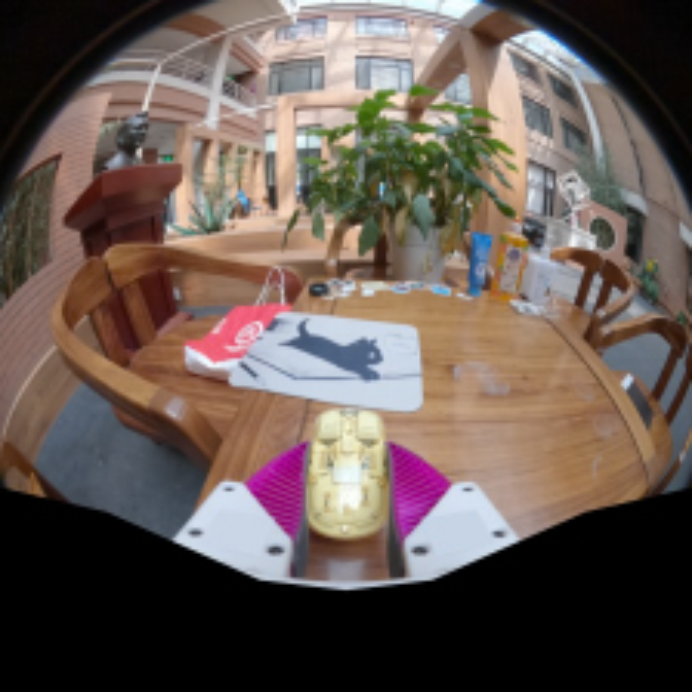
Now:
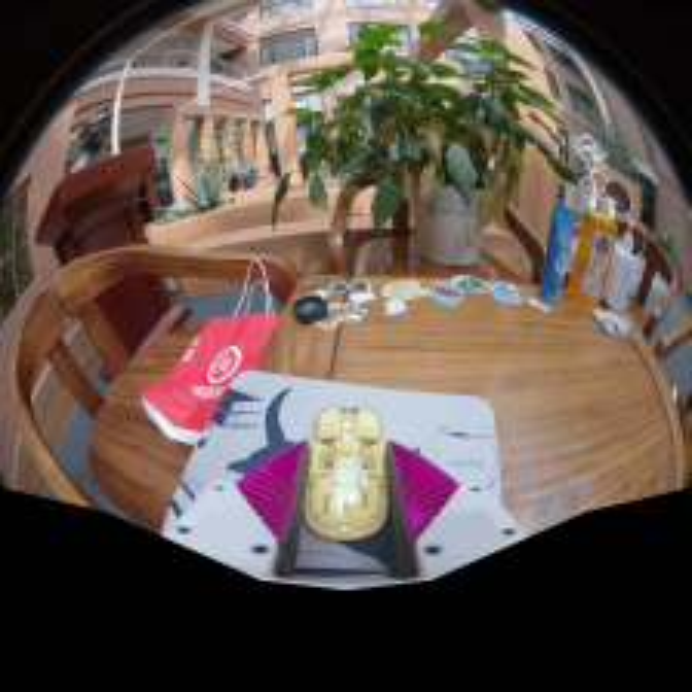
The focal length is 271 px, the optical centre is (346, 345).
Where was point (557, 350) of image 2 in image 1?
[469, 315]
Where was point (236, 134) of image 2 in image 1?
[238, 162]
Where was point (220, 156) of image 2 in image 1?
[222, 181]
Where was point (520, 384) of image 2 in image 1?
[437, 325]
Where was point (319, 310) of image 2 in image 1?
[324, 290]
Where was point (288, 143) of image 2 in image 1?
[287, 177]
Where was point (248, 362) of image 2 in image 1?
hidden
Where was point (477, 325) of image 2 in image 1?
[416, 302]
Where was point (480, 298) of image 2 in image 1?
[423, 293]
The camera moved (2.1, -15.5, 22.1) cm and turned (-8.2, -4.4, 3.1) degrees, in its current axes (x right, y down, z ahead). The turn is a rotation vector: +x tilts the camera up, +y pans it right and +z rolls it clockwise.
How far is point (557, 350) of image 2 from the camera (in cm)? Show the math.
Match in image 1: (469, 315)
Lens distortion: too large to triangulate
Depth ≈ 26.3 cm
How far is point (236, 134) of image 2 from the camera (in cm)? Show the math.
Match in image 1: (238, 162)
Lens distortion: too large to triangulate
Depth ≈ 418.8 cm
